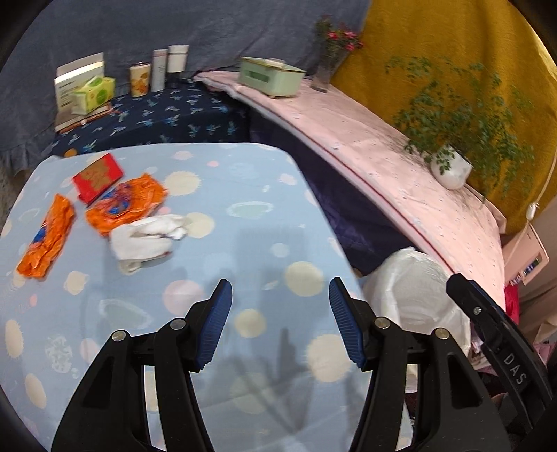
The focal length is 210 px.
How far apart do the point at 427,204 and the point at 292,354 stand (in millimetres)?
477

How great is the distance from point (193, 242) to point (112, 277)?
0.119 metres

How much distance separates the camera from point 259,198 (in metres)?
0.345

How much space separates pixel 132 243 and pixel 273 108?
1.672ft

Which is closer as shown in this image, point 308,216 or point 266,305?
point 266,305

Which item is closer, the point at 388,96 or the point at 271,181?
the point at 271,181

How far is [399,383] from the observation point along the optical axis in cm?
4.3

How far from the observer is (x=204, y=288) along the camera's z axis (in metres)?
0.227

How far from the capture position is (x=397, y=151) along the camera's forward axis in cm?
62.2

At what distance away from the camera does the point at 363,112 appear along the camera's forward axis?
2.855 ft

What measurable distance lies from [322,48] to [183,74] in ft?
2.332

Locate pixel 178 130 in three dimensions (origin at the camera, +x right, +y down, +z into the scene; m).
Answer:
(-0.312, -0.294, 0.564)

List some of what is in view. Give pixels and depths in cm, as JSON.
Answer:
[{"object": "crumpled white tissue", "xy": [144, 236], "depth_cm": 22.0}, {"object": "light-blue spotted tablecloth", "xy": [251, 195], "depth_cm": 34.3}, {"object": "dark floral cloth", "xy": [167, 118], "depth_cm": 51.2}, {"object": "red box", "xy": [98, 176], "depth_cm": 24.3}, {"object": "white-lined bin", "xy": [414, 289], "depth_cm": 38.4}]

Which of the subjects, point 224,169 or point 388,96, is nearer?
point 224,169

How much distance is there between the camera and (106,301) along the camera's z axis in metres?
0.174

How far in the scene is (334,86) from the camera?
1030mm

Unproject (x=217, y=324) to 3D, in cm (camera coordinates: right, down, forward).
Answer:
(-2.9, 4.7, 9.0)

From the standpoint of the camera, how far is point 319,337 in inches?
8.75
